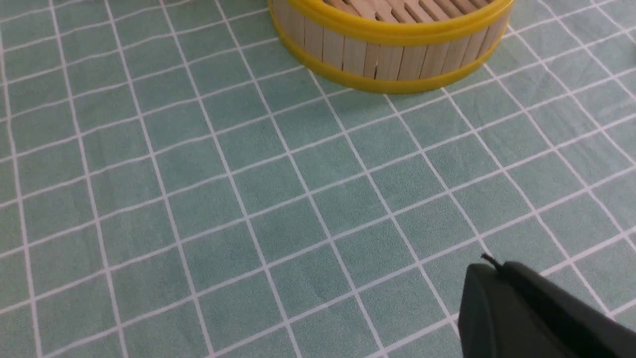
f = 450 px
1. I need the actual distance from the surface at <562, 180> to the surface at <242, 86>, not the on-screen one. (in cm)
26.5 cm
2. How far off is the surface at <383, 106> from the surface at <513, 170> (cm)?
11.3 cm
3. Using depth, how far is the surface at <139, 61> from the surface at <33, 254> (cm)?
18.1 cm
4. What's farther from the viewpoint: the surface at <33, 254> or the surface at <139, 61>?
the surface at <139, 61>
5. From the viewpoint of this shot, is the surface at <399, 256> under 10 cm away? Yes or no?
no
6. Find the distance between the surface at <562, 180> and the camera. (in cm)
34.3 cm
7. Where along the depth axis is the surface at <242, 86>, counting from the camera (cm)?
38.0 cm
